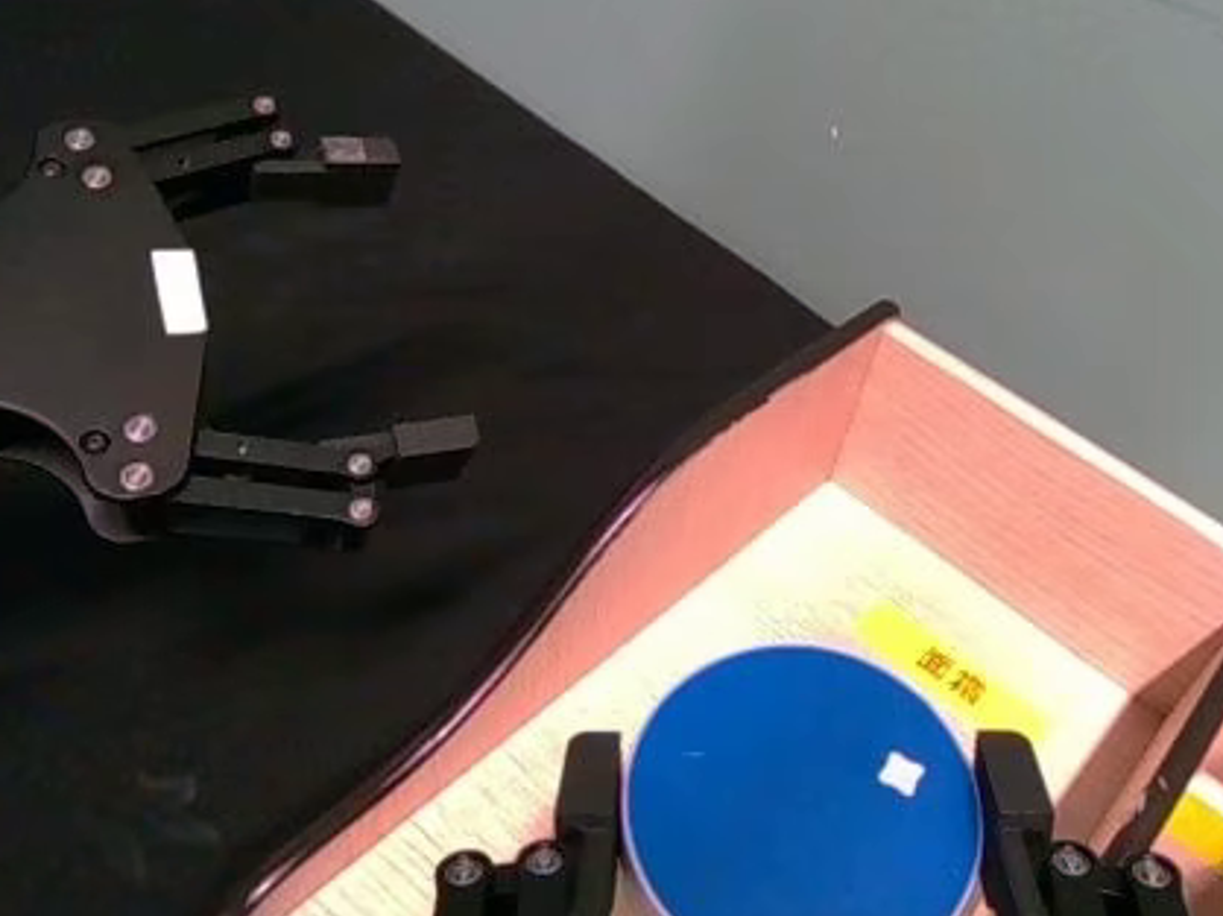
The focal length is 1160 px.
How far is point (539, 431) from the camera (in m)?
0.425
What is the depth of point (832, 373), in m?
0.266
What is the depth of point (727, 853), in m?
0.145
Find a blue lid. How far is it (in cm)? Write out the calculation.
Pixel: (800, 809)
Edges: (624, 816), (978, 816)
Apparent size = 978 − 624 = 354 px
True size ≈ 4.6 cm
Distance from the camera = focal length × true size / apparent size = 1160 × 4.6 / 354 = 15.1 cm
